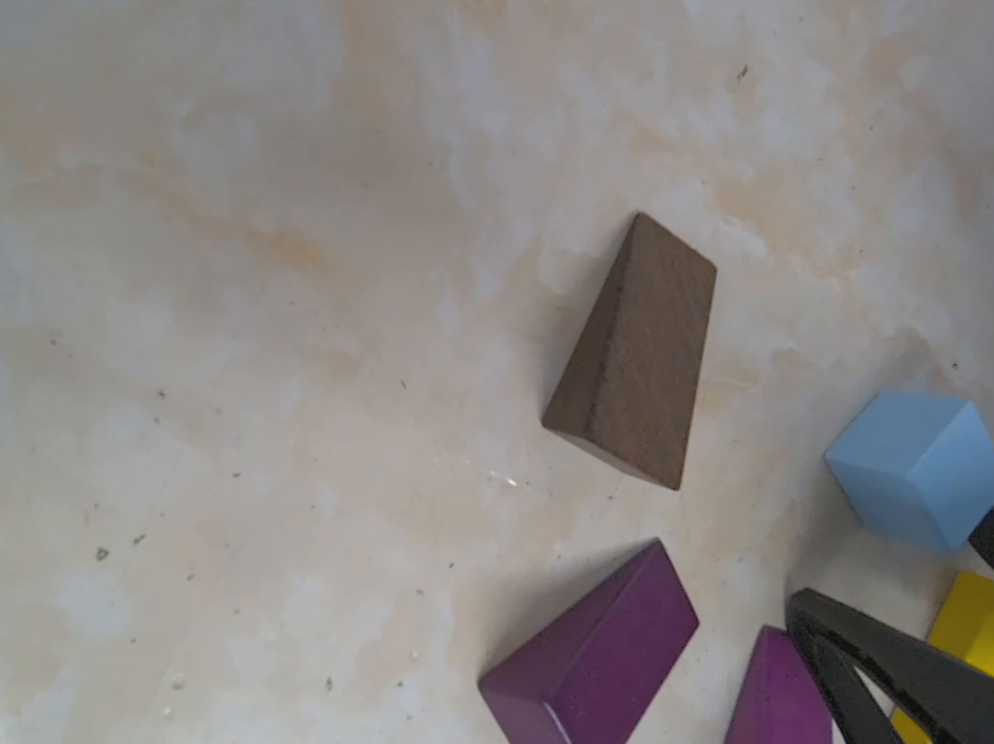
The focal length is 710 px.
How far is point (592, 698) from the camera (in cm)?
17.6
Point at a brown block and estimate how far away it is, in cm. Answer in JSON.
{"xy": [623, 402], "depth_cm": 17.0}
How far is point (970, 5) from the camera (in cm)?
21.8
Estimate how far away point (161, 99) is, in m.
0.15
